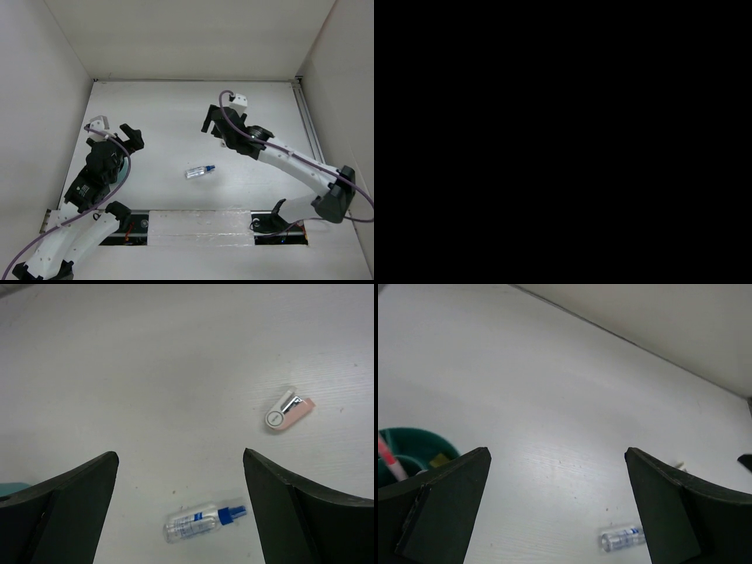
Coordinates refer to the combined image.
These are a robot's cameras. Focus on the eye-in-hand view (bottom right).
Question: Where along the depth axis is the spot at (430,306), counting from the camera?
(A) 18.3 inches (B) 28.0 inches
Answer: A

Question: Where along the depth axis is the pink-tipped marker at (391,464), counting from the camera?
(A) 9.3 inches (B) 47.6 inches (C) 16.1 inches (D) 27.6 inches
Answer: A

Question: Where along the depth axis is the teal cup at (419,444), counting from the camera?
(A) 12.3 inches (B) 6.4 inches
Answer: A

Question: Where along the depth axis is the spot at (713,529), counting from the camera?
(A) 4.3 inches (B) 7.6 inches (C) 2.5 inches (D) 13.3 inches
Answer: C

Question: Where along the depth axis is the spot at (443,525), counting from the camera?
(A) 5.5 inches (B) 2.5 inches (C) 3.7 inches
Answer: C

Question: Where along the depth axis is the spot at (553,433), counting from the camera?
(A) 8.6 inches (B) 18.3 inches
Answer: B

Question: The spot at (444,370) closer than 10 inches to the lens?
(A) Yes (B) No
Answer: B

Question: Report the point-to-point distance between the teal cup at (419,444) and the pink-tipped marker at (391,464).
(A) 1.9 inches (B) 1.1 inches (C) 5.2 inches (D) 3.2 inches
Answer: D

